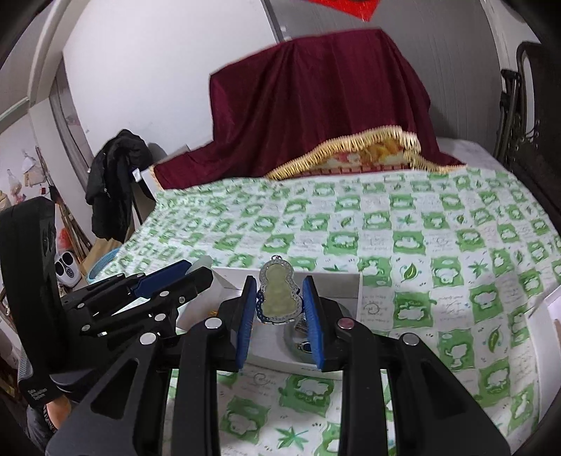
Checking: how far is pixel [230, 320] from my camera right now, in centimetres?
8.3
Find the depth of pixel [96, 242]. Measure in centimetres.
104.3
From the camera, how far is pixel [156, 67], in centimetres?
64.7
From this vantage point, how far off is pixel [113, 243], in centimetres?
109.7
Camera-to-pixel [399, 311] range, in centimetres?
18.5
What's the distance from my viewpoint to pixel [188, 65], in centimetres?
62.2
